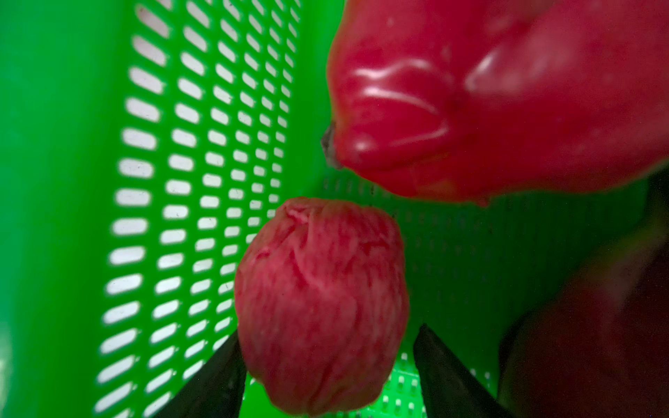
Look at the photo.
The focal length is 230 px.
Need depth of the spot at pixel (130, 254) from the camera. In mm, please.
63
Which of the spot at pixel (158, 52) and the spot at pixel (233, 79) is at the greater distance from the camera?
spot at pixel (233, 79)
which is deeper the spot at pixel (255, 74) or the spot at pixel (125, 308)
spot at pixel (255, 74)
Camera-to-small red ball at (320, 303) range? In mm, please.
68
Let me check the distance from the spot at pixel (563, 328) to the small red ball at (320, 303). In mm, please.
76
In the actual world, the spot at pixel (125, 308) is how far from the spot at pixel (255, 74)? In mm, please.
88
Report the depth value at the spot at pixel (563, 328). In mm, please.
72
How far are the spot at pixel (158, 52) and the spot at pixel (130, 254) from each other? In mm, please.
52
